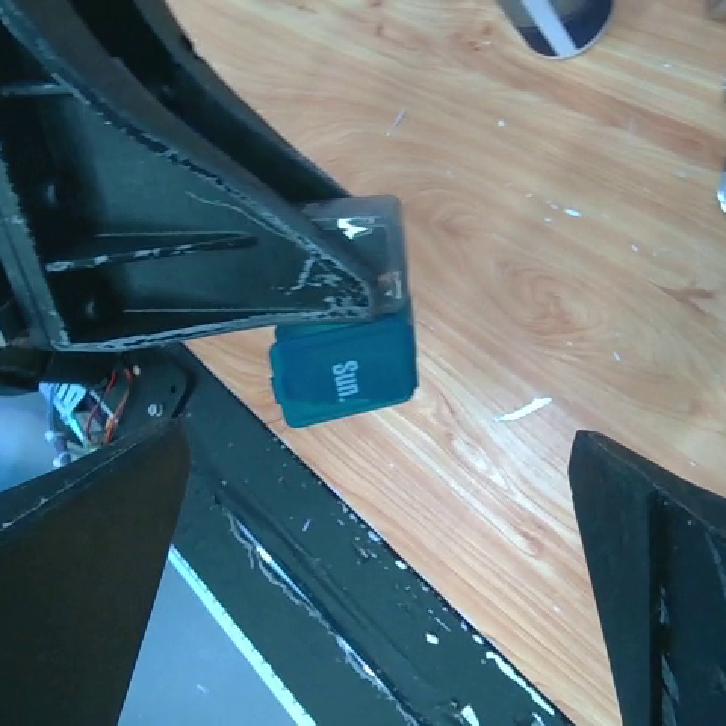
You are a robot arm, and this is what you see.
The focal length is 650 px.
| left or right from the gripper to the white fleck at (539, 404) | Right. |
| the white fleck at (539, 404) approach depth from fingertips | 4.6in. |
